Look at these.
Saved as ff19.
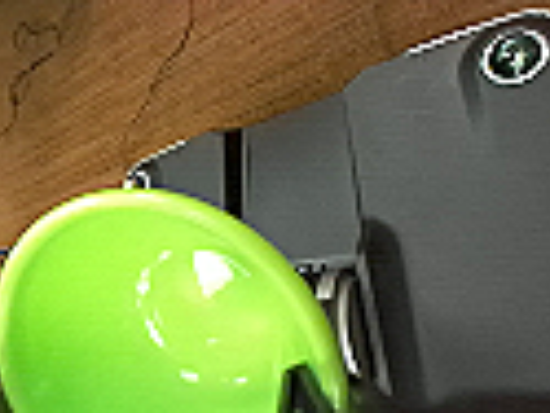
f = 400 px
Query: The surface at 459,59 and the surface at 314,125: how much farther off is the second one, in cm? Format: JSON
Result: {"value_cm": 14.7}
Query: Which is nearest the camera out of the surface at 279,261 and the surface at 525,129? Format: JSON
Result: {"value": "surface at 279,261"}
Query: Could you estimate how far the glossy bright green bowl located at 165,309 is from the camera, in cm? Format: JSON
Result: {"value_cm": 15.4}
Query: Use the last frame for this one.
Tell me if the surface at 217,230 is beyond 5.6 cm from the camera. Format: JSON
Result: {"value": true}
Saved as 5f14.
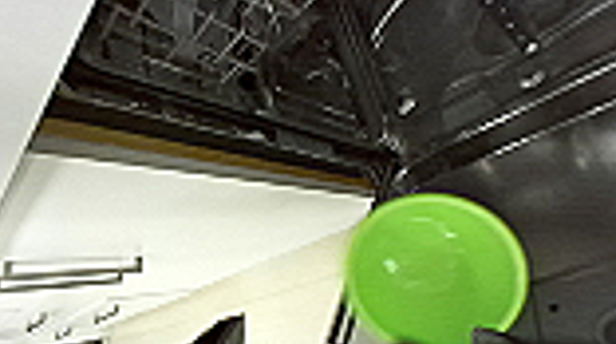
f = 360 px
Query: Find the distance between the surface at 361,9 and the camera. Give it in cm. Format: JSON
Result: {"value_cm": 84.5}
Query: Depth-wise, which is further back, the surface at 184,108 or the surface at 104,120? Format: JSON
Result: {"value": "surface at 184,108"}
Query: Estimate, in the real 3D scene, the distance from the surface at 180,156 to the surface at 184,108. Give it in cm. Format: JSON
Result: {"value_cm": 5.7}
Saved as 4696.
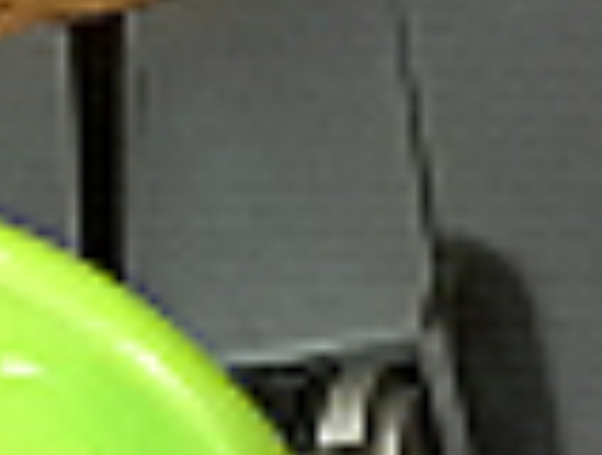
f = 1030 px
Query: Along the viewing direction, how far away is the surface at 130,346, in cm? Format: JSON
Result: {"value_cm": 12.7}
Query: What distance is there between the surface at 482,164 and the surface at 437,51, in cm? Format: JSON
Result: {"value_cm": 5.9}
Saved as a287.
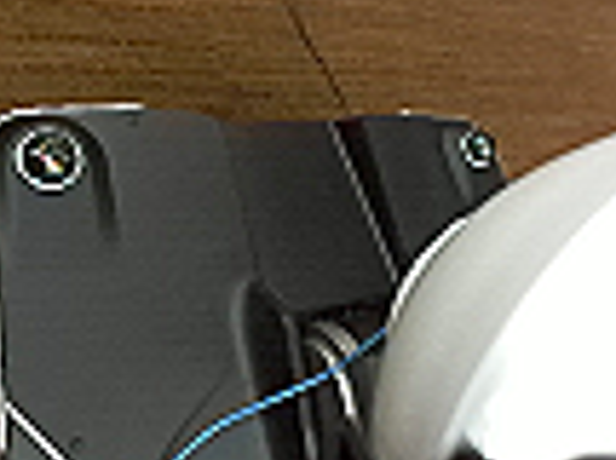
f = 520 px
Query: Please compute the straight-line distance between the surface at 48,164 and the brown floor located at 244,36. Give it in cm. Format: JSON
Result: {"value_cm": 40.8}
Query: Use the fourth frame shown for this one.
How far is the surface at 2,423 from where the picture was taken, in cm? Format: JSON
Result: {"value_cm": 37.5}
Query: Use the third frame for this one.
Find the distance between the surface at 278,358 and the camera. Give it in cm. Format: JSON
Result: {"value_cm": 51.4}
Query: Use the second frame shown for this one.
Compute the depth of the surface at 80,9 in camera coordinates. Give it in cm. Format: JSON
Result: {"value_cm": 17.7}
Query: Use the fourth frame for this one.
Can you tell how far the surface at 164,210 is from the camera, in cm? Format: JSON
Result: {"value_cm": 48.0}
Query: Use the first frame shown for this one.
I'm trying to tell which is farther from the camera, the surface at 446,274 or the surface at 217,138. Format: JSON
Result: {"value": "surface at 217,138"}
